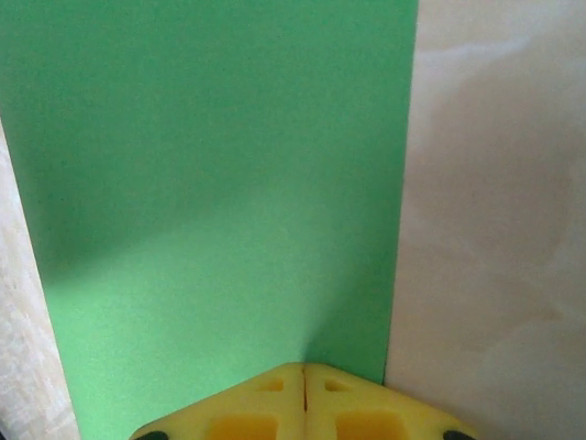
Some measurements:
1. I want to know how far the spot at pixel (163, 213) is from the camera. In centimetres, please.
~11.1 centimetres
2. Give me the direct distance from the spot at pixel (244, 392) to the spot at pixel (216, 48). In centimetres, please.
~6.4 centimetres
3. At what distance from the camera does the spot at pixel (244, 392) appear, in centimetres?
~7.7 centimetres
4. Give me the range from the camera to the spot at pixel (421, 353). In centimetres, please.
~7.2 centimetres
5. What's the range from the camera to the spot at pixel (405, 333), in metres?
~0.074 metres
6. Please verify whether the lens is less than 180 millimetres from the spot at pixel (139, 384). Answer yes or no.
Yes
